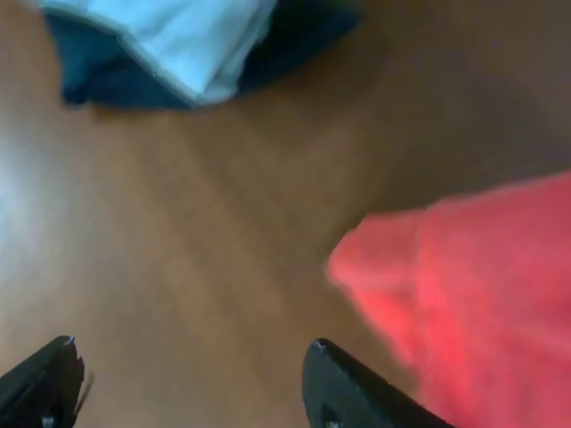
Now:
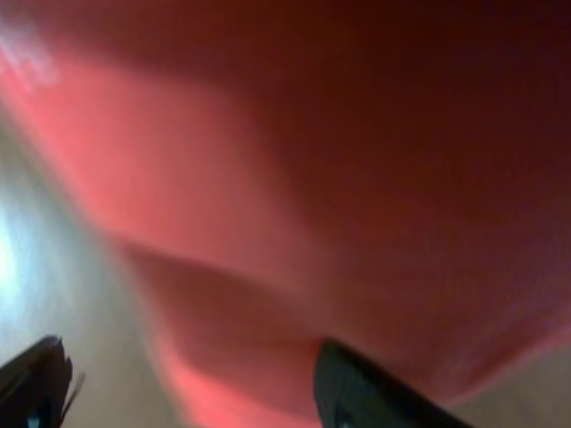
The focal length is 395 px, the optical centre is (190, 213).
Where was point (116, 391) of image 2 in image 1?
[102, 353]
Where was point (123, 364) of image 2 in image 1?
[107, 322]
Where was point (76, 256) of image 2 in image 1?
[38, 193]
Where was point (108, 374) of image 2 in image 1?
[90, 334]
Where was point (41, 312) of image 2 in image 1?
[0, 263]
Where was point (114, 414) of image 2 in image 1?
[101, 380]
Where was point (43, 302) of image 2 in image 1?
[0, 251]
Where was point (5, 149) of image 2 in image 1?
out of view
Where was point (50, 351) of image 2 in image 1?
on the gripper
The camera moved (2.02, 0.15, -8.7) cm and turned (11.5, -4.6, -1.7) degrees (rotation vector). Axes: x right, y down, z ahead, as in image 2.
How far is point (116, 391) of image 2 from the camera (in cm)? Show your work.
Match in image 1: (102, 353)
Lens distortion: small
With the camera's turn undone = (102, 353) rotated by (-11.5, 4.6, 1.7) degrees = (122, 445)
Disparity in y = 445 - 391 = 54 px
Pixels from centre = 445 - 213 = 232 px
Depth = (focal length * move down - pixels from centre * move ahead) / disparity = (395 * 0.15 - 232 * (-8.7)) / 54 = (59.25 - (-2018.4)) / 54 = 2077.65 / 54 = 38.5 cm
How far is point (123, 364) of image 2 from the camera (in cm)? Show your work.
Match in image 1: (107, 322)
Lens distortion: small
With the camera's turn undone = (107, 322) rotated by (-11.5, 4.6, 1.7) degrees = (130, 409)
Disparity in y = 409 - 364 = 45 px
Pixels from centre = 409 - 213 = 196 px
Depth = (focal length * move down - pixels from centre * move ahead) / disparity = (395 * 0.15 - 196 * (-8.7)) / 45 = (59.25 - (-1705.2)) / 45 = 1764.45 / 45 = 39.2 cm
